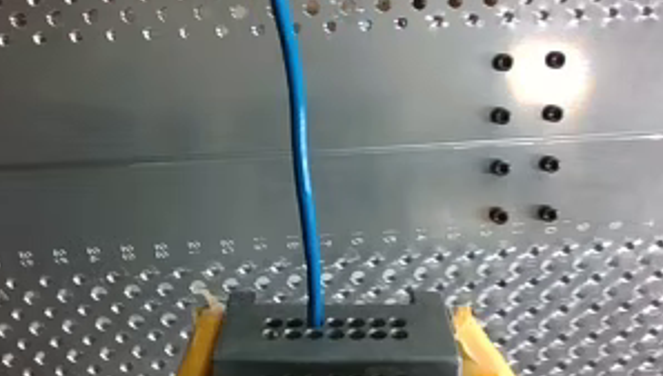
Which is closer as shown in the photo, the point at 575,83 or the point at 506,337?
the point at 575,83

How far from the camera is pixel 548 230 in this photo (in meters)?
0.416

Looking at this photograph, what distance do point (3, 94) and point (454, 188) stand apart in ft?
0.870

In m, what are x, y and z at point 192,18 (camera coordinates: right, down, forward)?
(-0.077, -0.093, 0.378)

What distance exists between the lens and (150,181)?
39.5 centimetres

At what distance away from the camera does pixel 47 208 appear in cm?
39.4

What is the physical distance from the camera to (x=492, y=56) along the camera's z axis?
39.2cm

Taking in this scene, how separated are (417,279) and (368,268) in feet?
0.105

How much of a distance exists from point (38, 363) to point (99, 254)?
83 mm

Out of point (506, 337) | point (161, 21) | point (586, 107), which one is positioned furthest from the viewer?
point (506, 337)

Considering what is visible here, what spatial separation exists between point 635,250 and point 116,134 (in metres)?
0.323

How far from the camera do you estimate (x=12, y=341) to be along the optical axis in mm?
409

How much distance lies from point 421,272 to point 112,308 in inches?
7.64

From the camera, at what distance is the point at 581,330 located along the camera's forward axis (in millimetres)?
432

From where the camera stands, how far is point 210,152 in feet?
1.290

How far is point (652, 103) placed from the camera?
40.3 centimetres

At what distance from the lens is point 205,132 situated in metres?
0.391

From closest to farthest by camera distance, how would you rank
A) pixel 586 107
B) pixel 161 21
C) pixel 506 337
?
1. pixel 161 21
2. pixel 586 107
3. pixel 506 337

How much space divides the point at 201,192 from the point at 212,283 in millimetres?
58

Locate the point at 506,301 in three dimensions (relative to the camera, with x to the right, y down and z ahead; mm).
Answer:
(111, 72, 424)

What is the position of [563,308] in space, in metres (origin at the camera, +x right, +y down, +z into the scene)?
(0.149, 0.077, 0.429)

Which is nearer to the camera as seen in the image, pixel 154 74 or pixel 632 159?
pixel 154 74
